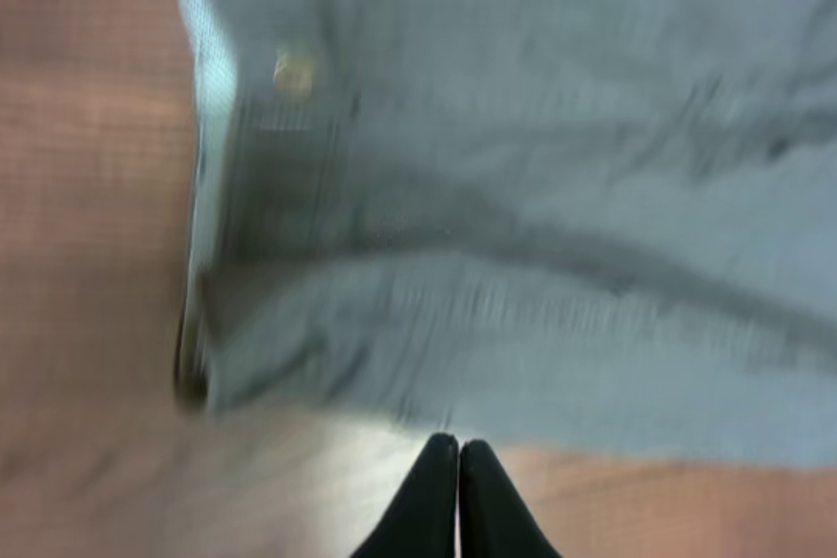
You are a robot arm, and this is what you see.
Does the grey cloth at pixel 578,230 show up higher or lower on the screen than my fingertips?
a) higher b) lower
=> a
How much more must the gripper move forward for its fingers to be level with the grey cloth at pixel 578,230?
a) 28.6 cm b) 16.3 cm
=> b
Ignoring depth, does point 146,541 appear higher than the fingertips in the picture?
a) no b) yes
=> a
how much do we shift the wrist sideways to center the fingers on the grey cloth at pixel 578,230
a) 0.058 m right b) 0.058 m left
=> a
